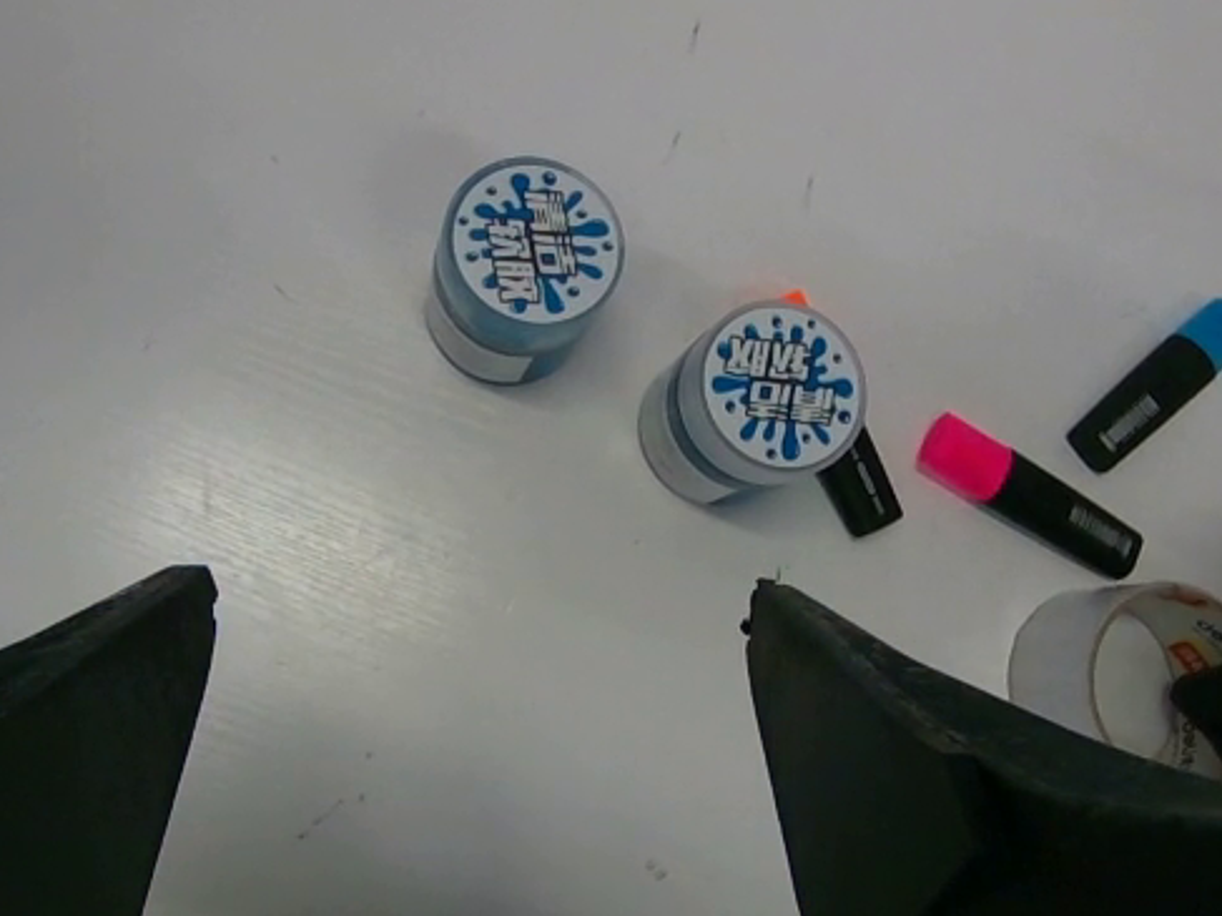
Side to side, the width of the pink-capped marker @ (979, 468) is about 0.026 meters.
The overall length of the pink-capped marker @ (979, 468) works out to 0.108 meters.
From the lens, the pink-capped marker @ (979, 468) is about 0.410 meters away.
